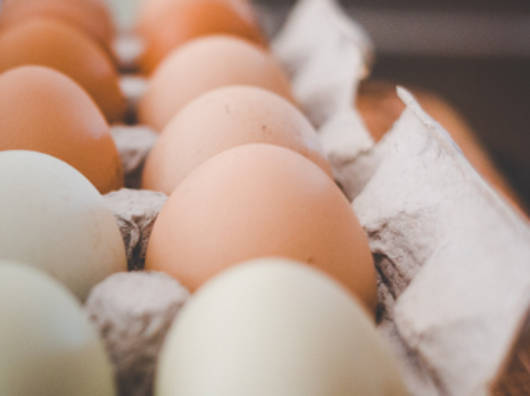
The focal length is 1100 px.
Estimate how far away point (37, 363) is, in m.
0.19
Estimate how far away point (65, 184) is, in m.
0.23
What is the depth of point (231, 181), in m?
0.22
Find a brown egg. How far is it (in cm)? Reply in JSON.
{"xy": [260, 221], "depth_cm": 21.7}
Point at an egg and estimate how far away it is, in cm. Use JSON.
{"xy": [290, 385], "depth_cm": 18.3}
